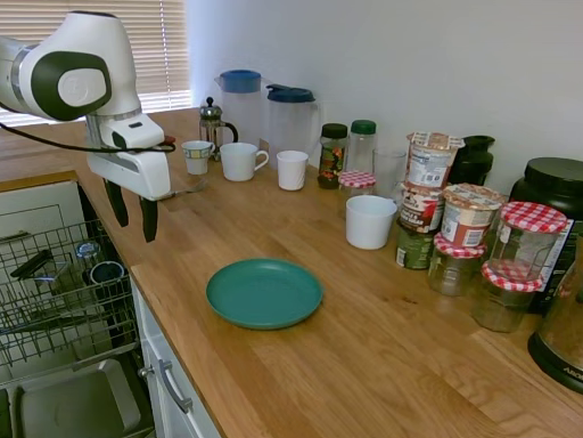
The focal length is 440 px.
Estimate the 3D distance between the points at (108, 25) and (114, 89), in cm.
8.0
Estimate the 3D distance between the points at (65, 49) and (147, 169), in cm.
18.1
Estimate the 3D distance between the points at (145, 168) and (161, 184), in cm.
3.7
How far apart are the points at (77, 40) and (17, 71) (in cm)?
8.6
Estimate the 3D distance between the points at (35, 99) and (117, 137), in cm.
11.9
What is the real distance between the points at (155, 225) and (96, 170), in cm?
14.7
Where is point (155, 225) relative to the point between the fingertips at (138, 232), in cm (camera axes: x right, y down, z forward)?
4.1, -0.8, -4.3
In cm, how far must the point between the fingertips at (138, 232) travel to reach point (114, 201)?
6.9
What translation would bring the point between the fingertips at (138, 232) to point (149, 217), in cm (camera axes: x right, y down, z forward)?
3.5, -1.9, -6.3
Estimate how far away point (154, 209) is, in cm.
73.6
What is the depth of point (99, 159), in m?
0.747
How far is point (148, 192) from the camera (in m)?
0.673
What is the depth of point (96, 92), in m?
0.588
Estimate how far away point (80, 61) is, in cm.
56.2
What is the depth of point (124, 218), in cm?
81.8
